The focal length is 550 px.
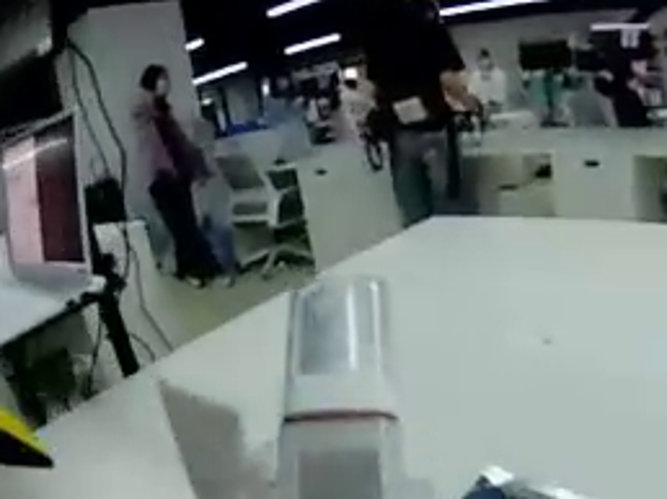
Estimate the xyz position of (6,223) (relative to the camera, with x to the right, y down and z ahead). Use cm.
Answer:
(-60.2, -6.8, 87.6)

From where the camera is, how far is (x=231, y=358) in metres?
0.70

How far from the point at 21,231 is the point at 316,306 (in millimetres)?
870

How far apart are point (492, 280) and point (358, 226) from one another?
2.33 metres

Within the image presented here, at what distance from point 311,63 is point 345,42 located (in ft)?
1.28

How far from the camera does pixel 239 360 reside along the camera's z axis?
0.69 metres

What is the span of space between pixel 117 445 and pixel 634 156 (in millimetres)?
2279

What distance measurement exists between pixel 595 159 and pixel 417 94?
84.8cm

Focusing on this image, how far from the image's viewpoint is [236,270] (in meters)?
3.73

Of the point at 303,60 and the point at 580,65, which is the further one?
the point at 303,60

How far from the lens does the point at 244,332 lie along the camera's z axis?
784 mm

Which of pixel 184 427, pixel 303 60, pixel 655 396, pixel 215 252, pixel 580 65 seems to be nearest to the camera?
pixel 184 427

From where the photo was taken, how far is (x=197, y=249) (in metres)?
3.67

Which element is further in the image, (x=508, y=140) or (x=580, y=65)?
(x=580, y=65)

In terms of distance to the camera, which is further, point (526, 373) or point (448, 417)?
point (526, 373)

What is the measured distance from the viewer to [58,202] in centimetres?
71.4

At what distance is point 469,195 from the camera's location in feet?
8.77

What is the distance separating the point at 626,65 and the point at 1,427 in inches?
192.32

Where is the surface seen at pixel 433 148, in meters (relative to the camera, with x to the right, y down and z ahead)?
(0.460, -0.481, 2.496)

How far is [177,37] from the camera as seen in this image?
15.384 ft

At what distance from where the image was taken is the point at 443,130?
2.45 m

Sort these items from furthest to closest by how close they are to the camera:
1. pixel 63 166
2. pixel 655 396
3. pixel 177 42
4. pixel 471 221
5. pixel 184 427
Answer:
1. pixel 177 42
2. pixel 471 221
3. pixel 63 166
4. pixel 655 396
5. pixel 184 427

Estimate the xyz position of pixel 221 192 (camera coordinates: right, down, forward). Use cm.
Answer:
(-77.9, -40.7, 372.5)
